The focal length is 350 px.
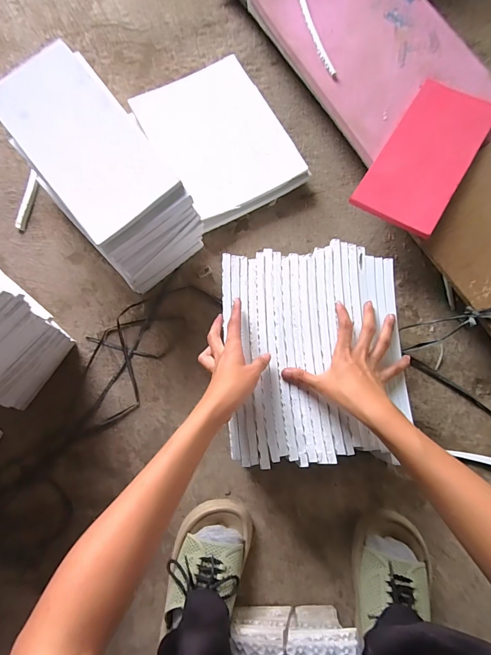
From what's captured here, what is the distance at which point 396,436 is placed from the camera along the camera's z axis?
32.7 centimetres

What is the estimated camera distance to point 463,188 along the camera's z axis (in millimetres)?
579

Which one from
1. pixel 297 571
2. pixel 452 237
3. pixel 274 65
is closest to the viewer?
pixel 297 571

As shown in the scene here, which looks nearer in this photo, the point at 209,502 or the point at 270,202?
the point at 209,502

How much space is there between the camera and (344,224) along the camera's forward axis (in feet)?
2.098

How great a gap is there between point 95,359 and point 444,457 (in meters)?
0.502

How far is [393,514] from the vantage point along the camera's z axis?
1.668 feet

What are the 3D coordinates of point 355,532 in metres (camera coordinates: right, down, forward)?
(0.163, 0.308, 0.508)

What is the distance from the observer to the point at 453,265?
1.843ft

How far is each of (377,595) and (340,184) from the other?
641mm

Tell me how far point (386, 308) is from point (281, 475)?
287mm

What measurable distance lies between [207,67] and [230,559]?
2.726ft

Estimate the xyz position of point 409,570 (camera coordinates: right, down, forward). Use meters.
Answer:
(0.217, 0.323, 0.451)

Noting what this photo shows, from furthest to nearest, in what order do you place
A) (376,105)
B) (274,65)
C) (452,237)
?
1. (274,65)
2. (376,105)
3. (452,237)

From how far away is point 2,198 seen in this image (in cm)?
63.2

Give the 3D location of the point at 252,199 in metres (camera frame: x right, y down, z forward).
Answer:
(0.010, -0.214, 0.609)

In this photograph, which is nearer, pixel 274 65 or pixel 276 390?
pixel 276 390

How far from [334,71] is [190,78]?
0.257m

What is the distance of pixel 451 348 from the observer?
591 millimetres

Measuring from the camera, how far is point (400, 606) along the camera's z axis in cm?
42.1

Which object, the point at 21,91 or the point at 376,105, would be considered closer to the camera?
the point at 21,91

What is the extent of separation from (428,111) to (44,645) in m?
0.804

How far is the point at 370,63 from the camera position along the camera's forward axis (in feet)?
2.158
